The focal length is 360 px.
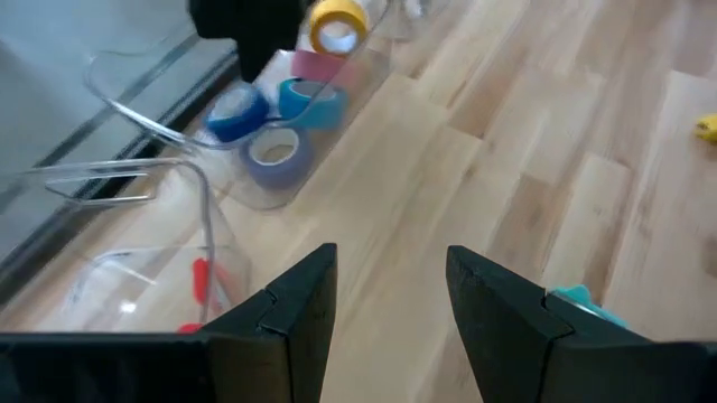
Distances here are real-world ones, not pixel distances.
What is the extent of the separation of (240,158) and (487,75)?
0.886 feet

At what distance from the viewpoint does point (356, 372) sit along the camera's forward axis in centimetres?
25.4

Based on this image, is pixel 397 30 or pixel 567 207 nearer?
pixel 567 207

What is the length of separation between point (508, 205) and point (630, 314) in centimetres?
11.6

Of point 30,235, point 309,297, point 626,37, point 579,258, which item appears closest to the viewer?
point 309,297

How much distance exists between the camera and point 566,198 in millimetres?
308

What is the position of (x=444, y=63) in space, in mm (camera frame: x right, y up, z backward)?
(92, 158, -402)

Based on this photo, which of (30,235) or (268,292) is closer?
(268,292)

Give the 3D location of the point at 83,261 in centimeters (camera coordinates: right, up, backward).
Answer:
(-24.1, -4.9, -31.1)

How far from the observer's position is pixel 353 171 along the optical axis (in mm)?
338

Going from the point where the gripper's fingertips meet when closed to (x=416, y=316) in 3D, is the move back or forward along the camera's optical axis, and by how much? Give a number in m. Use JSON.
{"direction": "forward", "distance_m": 0.160}

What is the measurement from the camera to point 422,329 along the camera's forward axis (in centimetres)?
26.5

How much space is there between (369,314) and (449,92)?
242 millimetres

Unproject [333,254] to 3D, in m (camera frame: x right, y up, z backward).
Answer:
(-0.008, -0.013, -0.098)

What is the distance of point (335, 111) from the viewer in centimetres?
33.6

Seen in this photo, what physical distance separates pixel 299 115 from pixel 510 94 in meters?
0.217

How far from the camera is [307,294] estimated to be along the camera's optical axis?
7.2cm

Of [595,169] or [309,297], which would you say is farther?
[595,169]

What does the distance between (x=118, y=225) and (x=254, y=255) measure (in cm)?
13.7

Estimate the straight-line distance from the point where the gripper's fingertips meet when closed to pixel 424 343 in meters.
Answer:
0.174

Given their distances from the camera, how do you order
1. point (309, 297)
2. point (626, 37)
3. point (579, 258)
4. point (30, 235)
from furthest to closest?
point (626, 37)
point (30, 235)
point (579, 258)
point (309, 297)

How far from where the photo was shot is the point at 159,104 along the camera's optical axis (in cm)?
38.3

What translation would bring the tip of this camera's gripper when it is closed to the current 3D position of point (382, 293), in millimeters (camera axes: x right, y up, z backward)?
(6, -49, -170)

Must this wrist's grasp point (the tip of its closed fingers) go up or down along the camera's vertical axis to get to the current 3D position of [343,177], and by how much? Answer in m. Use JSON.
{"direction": "up", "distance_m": 0.045}

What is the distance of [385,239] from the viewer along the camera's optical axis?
30.2cm

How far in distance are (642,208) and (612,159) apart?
52 mm

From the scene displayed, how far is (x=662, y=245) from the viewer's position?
0.926 ft
